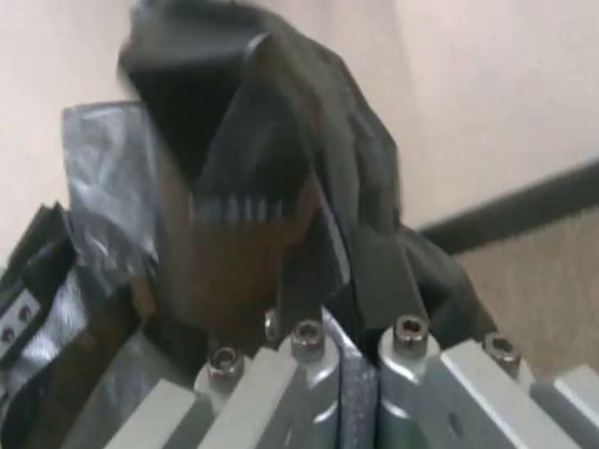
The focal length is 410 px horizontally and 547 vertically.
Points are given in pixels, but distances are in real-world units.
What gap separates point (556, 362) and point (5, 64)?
26.81 inches

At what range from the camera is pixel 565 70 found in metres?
0.448

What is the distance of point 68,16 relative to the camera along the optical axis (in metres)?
0.442

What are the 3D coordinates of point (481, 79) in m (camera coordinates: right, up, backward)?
(0.206, 0.124, -0.467)

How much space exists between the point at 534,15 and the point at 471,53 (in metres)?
0.064

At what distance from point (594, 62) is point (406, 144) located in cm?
20.7

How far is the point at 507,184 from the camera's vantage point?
1.763ft

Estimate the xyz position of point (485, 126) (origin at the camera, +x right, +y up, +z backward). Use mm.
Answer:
(226, 89, -498)

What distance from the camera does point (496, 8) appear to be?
421 mm

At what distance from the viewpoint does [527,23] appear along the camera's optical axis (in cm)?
42.6

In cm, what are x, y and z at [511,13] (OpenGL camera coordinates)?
(21.9, 16.4, -42.3)

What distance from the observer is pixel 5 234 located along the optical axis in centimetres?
65.0

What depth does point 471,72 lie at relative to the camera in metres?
0.463

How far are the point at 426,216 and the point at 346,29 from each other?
0.232 m

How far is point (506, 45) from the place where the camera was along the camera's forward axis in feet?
1.447

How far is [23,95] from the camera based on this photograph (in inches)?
19.79
